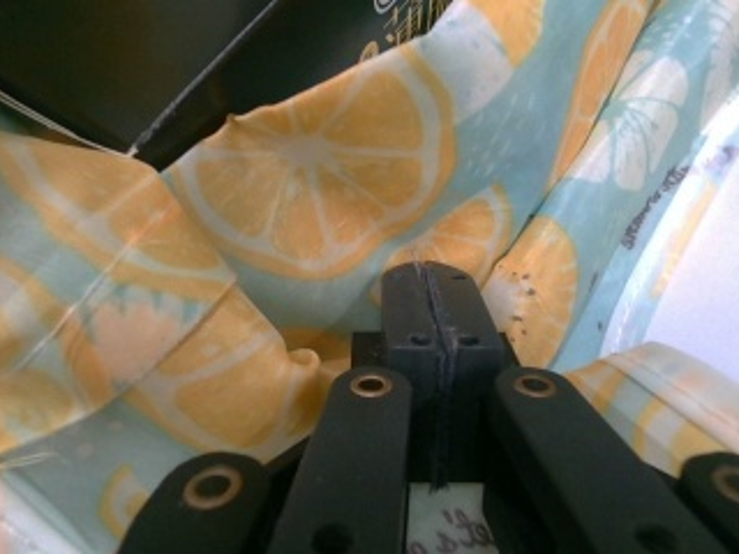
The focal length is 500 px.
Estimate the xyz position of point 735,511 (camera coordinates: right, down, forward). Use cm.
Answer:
(3.9, 2.5, 5.3)

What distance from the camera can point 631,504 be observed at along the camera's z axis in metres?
0.051

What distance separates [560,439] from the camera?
6.0 centimetres

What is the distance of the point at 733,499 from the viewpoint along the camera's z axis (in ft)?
0.178

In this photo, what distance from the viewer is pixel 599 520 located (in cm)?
4.9

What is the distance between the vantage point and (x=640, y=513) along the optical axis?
0.050 metres

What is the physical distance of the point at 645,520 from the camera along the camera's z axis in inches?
1.92

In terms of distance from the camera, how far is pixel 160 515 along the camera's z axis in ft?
0.174

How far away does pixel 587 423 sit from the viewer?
0.063m

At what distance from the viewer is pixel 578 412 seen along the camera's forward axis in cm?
6.5
